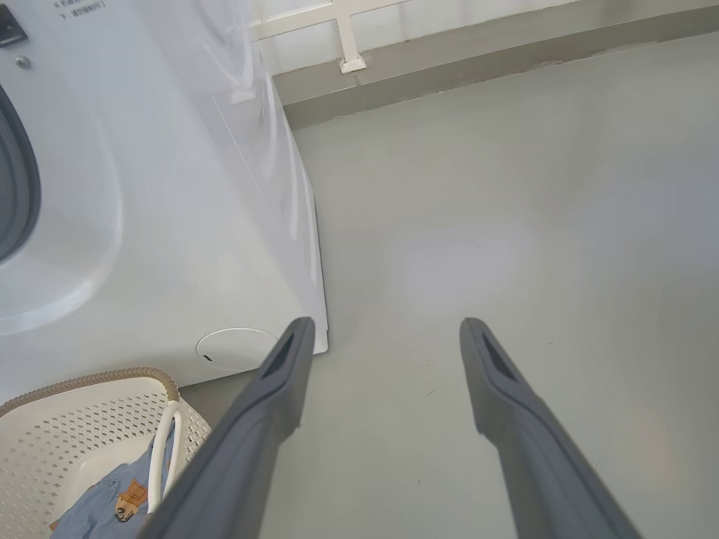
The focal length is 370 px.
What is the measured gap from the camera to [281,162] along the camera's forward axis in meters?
0.513

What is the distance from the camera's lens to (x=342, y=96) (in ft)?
3.146

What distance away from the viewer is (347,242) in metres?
0.689

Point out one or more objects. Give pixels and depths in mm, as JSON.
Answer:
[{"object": "basket", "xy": [82, 418], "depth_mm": 485}, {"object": "grey gasket", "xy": [20, 150], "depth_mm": 286}, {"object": "washing machine", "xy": [180, 187], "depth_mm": 309}]

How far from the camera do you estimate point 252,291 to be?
0.416 meters

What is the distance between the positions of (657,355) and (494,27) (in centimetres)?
99.9

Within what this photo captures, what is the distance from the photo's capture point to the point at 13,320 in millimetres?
411

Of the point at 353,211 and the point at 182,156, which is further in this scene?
the point at 353,211

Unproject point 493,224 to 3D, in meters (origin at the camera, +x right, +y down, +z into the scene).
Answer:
(0.242, -0.080, 0.640)

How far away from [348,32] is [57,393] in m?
0.933

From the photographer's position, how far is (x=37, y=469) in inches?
19.14

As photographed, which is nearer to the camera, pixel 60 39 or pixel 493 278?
pixel 60 39

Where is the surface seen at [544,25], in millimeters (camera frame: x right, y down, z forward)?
(517, -683, 975)

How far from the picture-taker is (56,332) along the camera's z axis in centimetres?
41.6

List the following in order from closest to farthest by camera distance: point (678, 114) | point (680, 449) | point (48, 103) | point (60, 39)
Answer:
point (60, 39) < point (48, 103) < point (680, 449) < point (678, 114)

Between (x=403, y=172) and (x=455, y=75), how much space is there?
0.381 m

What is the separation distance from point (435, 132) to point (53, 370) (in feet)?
2.727

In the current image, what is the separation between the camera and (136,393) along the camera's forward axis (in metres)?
0.457
